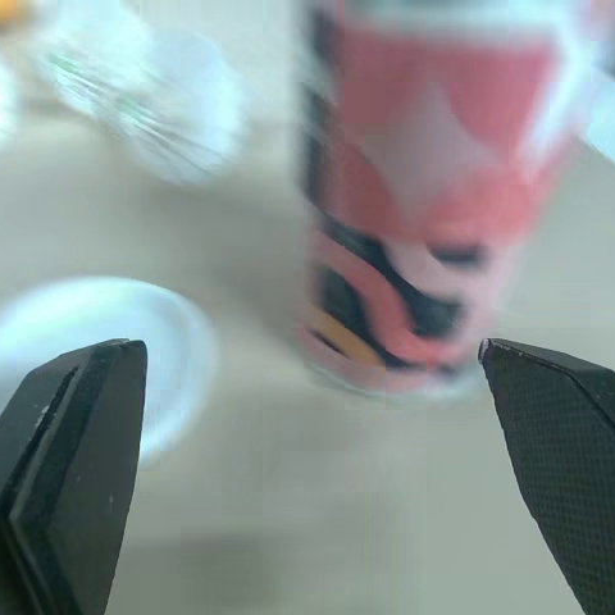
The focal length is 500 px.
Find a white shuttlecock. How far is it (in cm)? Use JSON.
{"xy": [183, 122], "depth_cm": 23.4}
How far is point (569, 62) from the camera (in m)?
0.085
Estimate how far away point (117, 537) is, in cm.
7.6
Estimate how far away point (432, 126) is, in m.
0.092
